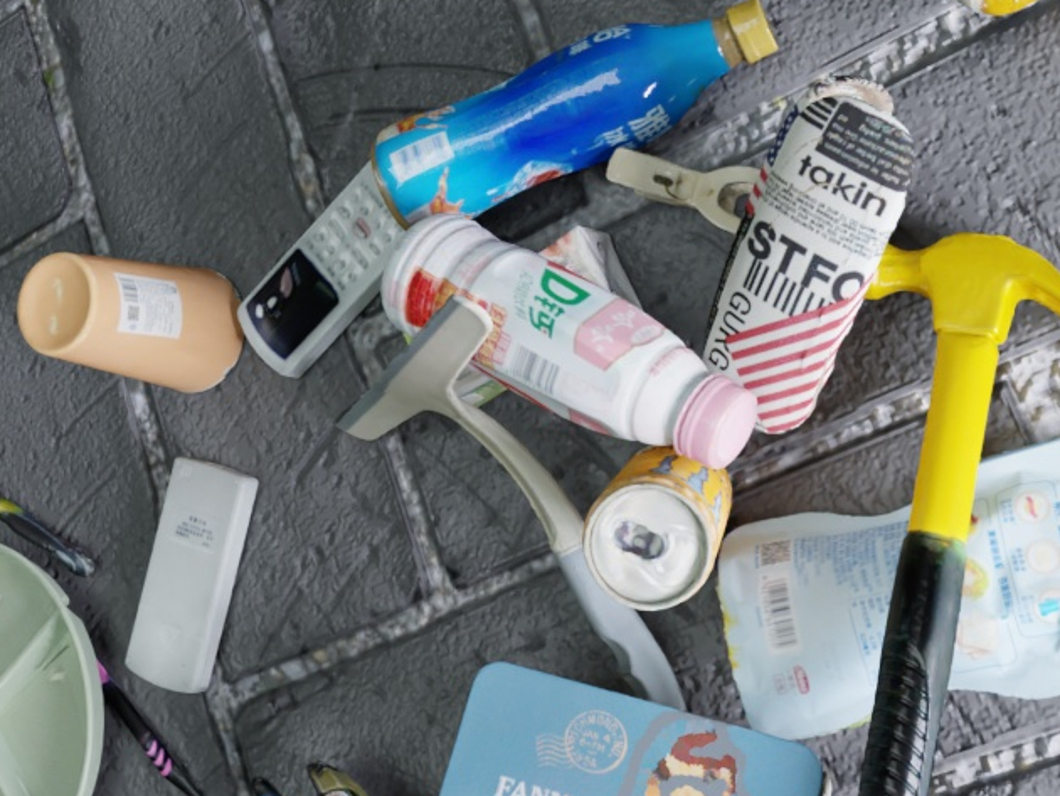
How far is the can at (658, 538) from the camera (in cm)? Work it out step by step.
Endpoints: (657, 447), (657, 611)
True size ≈ 7.6 cm
Apparent size = 611 - 447 = 164 px
Focal length ≈ 1540 px
Depth = focal length * true size / apparent size = 1540 * 7.6 / 164 = 71.4 cm
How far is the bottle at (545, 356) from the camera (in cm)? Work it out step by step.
Endpoints: (394, 249), (747, 441)
True size ≈ 19.4 cm
Apparent size = sqrt((747 - 394)^2 + (441 - 249)^2) = 402 px
Depth = focal length * true size / apparent size = 1540 * 19.4 / 402 = 74.3 cm
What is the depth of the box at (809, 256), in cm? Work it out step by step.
Endpoints: (877, 84), (744, 387)
True size ≈ 15.4 cm
Apparent size = sqrt((877 - 744)^2 + (387 - 84)^2) = 331 px
Depth = focal length * true size / apparent size = 1540 * 15.4 / 331 = 71.6 cm
